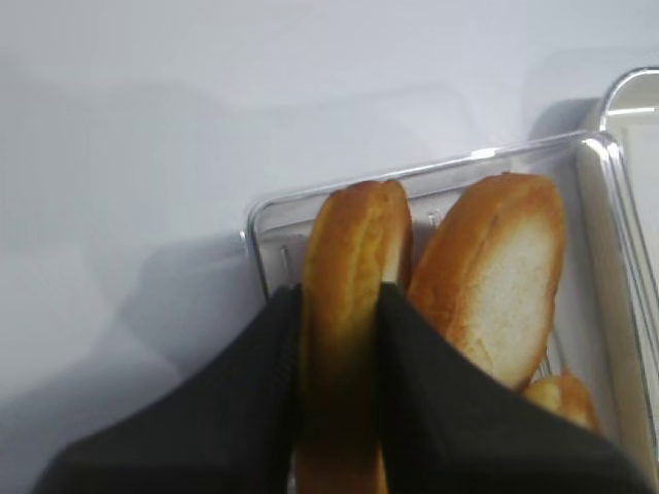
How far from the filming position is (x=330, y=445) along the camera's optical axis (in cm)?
10.3

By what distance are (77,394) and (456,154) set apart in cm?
17.3

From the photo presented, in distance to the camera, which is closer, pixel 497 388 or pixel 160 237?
pixel 497 388

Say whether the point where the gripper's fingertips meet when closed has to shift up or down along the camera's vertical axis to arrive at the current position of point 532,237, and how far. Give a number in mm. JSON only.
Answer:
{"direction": "up", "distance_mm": 24}

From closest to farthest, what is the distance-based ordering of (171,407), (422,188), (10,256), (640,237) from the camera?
(171,407) < (10,256) < (422,188) < (640,237)

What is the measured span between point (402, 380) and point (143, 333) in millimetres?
130

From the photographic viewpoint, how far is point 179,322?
0.613 feet

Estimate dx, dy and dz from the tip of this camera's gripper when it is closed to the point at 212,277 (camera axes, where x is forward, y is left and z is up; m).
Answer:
(0.069, 0.046, 0.008)

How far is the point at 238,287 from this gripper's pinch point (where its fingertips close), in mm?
80

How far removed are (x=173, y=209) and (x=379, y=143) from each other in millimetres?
87

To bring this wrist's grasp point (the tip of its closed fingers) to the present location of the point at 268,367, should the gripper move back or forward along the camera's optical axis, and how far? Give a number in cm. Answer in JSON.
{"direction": "back", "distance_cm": 4.1}

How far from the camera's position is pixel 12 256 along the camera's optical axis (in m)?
0.177

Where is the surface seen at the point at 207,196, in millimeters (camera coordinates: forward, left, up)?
(193, 47, 11)

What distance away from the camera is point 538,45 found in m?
0.233

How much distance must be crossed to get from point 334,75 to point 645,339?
0.597ft

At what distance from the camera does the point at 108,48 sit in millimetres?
190

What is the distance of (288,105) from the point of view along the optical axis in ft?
0.668

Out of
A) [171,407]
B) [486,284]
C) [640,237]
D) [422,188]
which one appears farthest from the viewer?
[640,237]

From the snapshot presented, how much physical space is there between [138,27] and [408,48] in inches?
4.30

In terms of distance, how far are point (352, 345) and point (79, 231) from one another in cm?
12.4

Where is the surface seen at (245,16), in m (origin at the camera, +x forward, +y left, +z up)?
(0.203, 0.034, 0.083)

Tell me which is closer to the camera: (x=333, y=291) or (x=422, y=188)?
(x=333, y=291)

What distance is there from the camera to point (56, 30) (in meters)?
0.187

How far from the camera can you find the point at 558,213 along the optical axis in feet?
0.548

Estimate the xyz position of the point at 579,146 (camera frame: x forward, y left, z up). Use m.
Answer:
(0.229, -0.112, 0.035)

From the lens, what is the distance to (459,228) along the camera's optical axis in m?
0.147

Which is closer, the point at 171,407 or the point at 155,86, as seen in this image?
the point at 171,407
